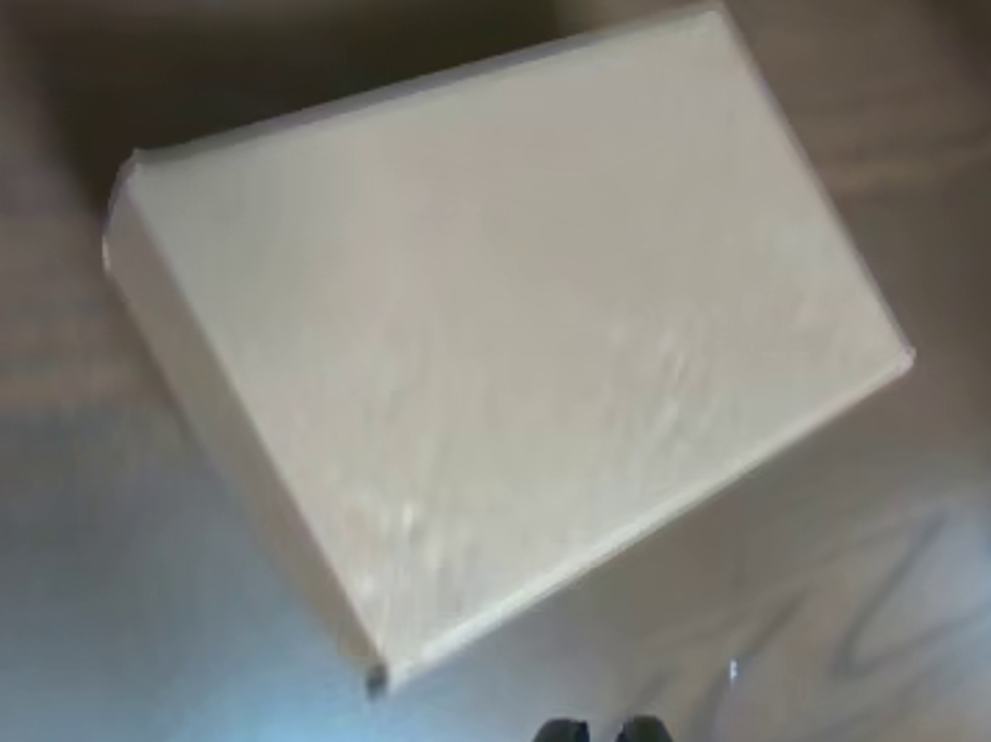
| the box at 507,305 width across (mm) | 148 |
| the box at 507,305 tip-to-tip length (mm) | 213 |
